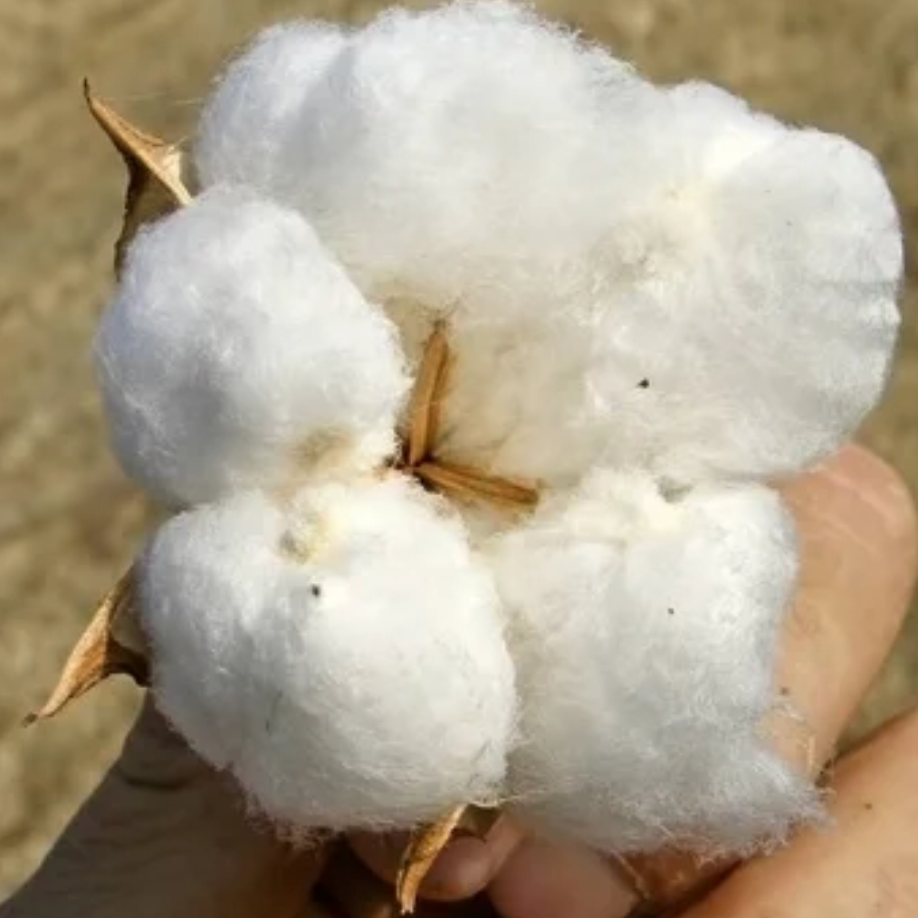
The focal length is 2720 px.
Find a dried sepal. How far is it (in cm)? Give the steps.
Position in the image: (142, 169)
Edges: (88, 82), (156, 215)
Apparent size = √((156 - 88)² + (215 - 82)²) = 149 px
True size ≈ 1.2 cm
Distance = focal length · true size / apparent size = 2720 · 1.2 / 149 = 21.9 cm
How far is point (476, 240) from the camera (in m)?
0.217
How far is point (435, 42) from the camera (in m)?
0.216
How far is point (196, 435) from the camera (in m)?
0.209
